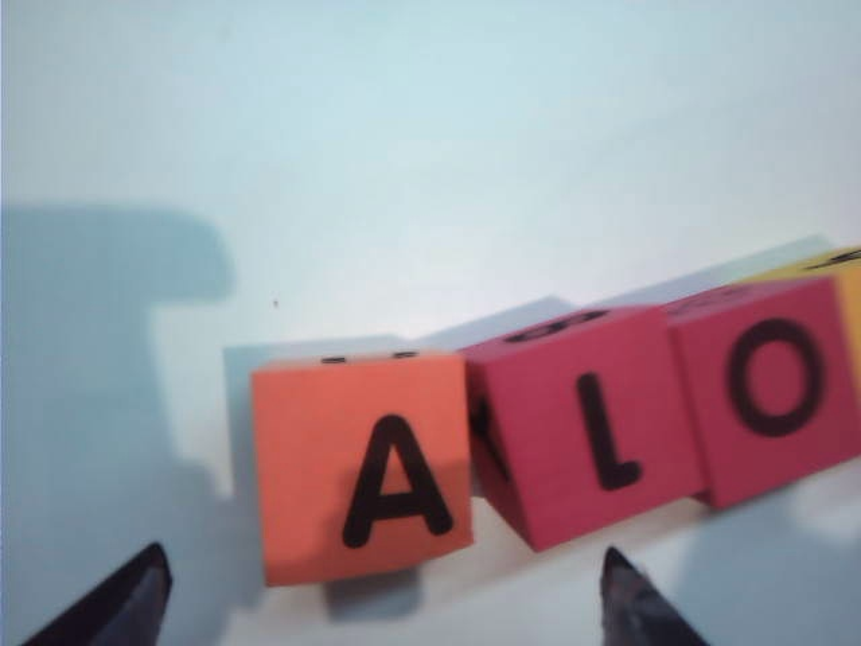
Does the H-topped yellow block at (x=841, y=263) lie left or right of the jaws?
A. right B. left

A

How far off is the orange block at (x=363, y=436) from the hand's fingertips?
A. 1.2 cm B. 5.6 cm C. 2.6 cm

B

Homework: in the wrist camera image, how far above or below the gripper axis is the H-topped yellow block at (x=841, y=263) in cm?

up 0.3 cm

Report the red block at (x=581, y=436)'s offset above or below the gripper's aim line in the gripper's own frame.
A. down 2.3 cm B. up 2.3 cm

A

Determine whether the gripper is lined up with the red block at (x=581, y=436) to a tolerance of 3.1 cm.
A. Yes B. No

B

